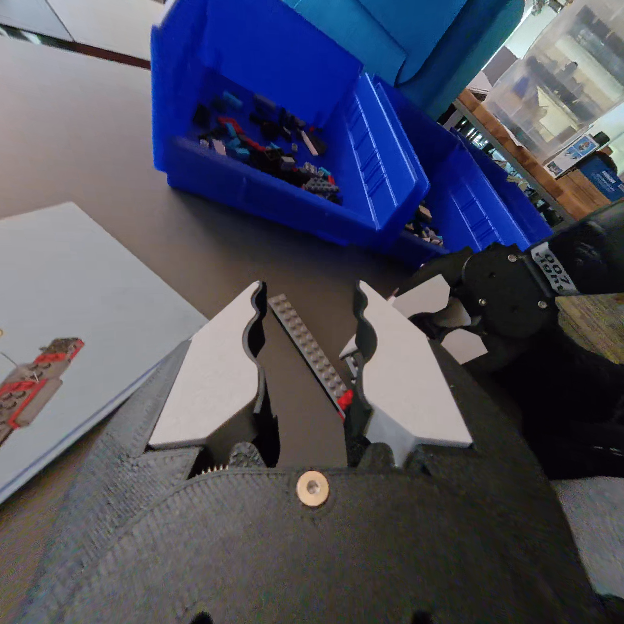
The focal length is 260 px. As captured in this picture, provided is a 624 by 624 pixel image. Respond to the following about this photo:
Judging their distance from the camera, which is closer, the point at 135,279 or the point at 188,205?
the point at 135,279

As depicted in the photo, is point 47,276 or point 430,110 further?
point 430,110

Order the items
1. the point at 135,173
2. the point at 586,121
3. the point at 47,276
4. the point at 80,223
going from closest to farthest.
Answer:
the point at 47,276 < the point at 80,223 < the point at 135,173 < the point at 586,121

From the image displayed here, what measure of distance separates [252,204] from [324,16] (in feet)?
1.44

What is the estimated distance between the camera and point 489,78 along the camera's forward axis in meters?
1.91

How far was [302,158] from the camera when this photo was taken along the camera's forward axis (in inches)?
14.24

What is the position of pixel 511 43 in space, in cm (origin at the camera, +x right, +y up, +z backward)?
(360.3, 485.2, -472.3)

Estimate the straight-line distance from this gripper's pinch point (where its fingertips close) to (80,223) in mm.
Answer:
161

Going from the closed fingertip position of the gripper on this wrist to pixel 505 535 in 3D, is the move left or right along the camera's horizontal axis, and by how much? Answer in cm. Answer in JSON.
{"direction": "right", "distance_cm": 3.3}

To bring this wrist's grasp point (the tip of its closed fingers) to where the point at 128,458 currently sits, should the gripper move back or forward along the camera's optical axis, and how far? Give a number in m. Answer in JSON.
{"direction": "back", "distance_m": 0.093}

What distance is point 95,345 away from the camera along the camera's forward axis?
145mm

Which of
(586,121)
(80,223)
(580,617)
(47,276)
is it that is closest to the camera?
(580,617)

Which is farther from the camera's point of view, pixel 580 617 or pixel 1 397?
pixel 1 397

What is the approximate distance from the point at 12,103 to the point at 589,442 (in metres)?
0.59

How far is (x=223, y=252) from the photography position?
8.74 inches

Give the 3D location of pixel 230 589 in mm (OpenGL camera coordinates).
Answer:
(-12, -42, -39)

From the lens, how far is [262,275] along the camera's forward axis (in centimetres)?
23.1

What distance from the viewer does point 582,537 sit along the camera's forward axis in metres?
0.21

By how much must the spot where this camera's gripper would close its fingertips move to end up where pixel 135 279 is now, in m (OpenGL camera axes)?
(-0.118, 0.005, -0.021)

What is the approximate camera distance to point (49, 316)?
0.462 ft

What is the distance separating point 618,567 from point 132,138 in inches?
19.89

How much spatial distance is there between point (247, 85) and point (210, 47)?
2.17 inches

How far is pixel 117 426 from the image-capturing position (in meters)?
0.07

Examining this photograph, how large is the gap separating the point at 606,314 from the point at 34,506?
587.1cm

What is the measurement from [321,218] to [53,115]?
224 millimetres

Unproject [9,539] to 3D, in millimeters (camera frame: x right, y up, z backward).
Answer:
(-118, -89, -102)

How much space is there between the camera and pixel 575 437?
0.931 feet
